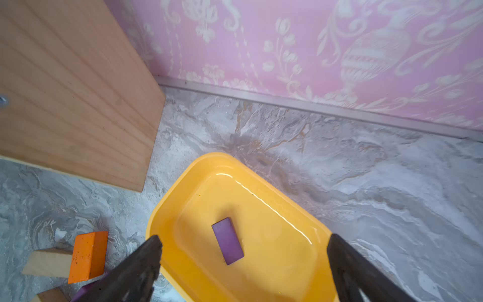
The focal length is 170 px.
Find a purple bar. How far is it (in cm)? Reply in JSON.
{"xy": [224, 229], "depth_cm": 26.1}
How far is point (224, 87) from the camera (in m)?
0.407
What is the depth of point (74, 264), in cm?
24.7
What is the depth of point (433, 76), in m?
0.277
